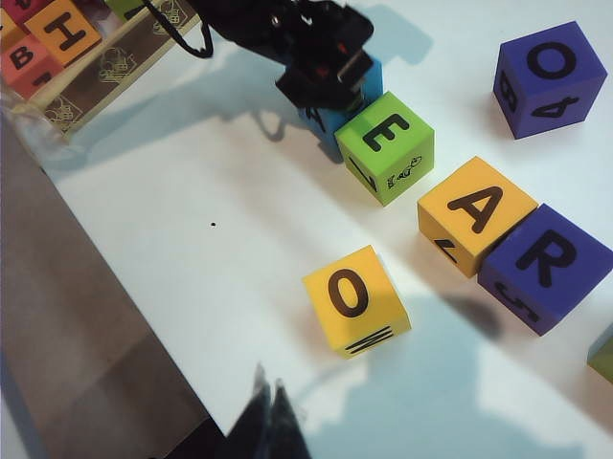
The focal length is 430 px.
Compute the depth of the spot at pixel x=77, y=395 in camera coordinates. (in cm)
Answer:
Its depth is about 122.5cm.
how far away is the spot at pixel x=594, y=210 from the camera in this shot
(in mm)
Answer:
The depth is 300mm.
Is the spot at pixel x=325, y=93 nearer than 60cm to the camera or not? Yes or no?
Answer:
Yes.
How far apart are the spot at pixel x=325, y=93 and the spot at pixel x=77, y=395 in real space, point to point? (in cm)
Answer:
Roughly 129.8cm.
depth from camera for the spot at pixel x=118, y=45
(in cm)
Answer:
I'd estimate 43.4cm.
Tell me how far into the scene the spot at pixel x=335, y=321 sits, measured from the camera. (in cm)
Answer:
Looks like 26.6cm.
